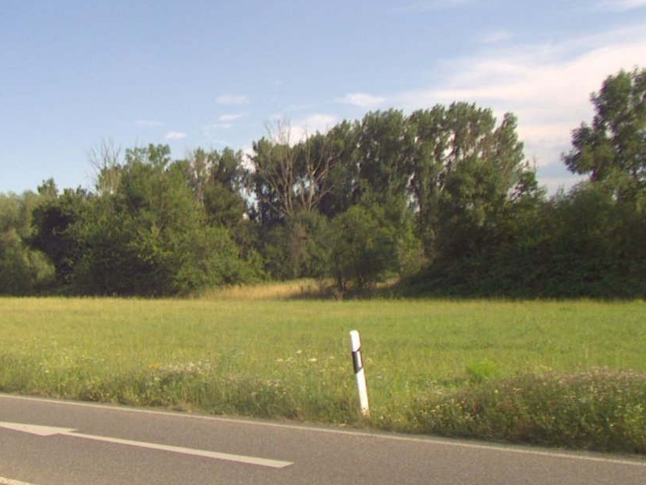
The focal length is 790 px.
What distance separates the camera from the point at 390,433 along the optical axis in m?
8.56

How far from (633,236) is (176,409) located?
34651mm

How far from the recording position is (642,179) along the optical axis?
45246 mm

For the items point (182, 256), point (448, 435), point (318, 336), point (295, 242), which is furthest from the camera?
point (295, 242)

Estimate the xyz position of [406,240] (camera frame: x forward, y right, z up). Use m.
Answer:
(70.37, 6.77, 0.09)

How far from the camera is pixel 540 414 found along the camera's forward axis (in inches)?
330

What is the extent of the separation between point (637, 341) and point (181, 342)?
9777 millimetres

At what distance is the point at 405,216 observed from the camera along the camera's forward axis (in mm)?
69166

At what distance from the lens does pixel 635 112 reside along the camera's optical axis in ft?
152

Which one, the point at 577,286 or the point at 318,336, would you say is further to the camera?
the point at 577,286

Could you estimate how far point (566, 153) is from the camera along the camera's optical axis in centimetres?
4883

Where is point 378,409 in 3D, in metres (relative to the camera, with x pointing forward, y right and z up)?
(9.00, 0.58, -1.81)

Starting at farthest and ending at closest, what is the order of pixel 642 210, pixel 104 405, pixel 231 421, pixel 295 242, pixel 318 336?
pixel 295 242 → pixel 642 210 → pixel 318 336 → pixel 104 405 → pixel 231 421

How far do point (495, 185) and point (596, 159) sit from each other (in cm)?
493

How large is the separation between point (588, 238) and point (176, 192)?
36.2 m

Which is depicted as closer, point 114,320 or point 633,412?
point 633,412

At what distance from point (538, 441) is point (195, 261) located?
5603 centimetres

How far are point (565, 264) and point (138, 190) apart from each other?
4311cm

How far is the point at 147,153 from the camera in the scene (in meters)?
66.0

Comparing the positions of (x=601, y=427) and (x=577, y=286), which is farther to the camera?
(x=577, y=286)

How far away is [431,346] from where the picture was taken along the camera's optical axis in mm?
16811

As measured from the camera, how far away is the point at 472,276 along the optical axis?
45.7 m

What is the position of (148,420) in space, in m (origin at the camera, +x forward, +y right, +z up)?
(9.29, -2.12, -2.11)
